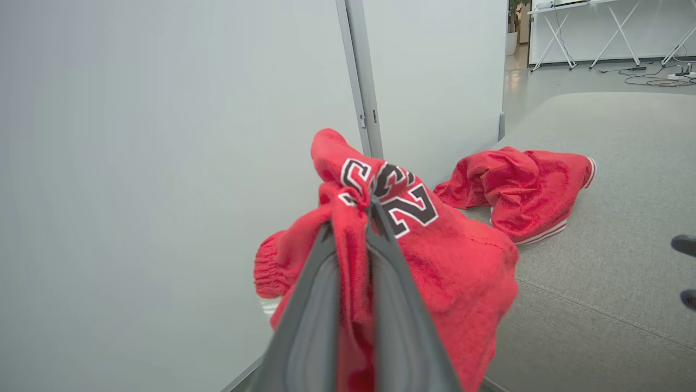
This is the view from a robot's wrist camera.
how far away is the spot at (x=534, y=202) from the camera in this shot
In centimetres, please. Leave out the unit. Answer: 38.4
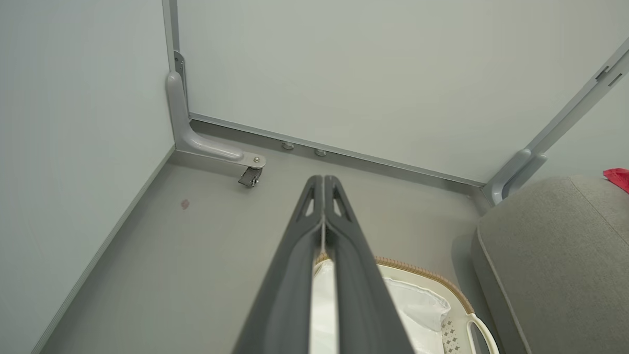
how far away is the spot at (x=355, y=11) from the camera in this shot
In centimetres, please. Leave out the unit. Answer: 50.2
